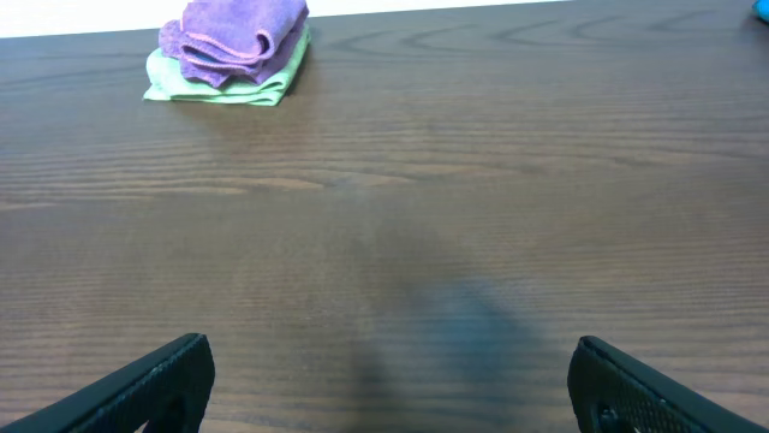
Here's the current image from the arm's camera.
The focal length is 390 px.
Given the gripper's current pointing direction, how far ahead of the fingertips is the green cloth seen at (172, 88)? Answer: Roughly 34.8 centimeters ahead of the tips.
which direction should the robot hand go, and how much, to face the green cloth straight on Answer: Jog 22.1 centimeters left and 1.6 centimeters up.
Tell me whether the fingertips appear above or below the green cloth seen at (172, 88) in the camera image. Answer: In the camera image, the fingertips are below the green cloth seen at (172, 88).
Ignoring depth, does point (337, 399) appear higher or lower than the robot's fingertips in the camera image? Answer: In the camera image, point (337, 399) appears lower than the robot's fingertips.
